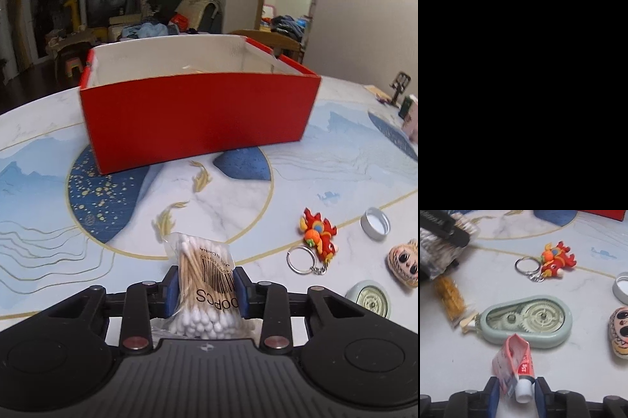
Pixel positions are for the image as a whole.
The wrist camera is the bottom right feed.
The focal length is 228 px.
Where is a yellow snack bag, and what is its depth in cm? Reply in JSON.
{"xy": [450, 299], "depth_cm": 21.0}
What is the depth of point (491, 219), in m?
0.313
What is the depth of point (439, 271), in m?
0.216
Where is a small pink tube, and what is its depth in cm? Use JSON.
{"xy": [515, 368], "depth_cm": 13.9}
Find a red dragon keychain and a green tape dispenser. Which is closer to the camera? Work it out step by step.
Red dragon keychain: pixel (553, 262), depth: about 24.6 cm
Green tape dispenser: pixel (529, 321), depth: about 19.7 cm
Compare the depths: 19.7 < 24.6
Closer to the camera: green tape dispenser
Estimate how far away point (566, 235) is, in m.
0.288
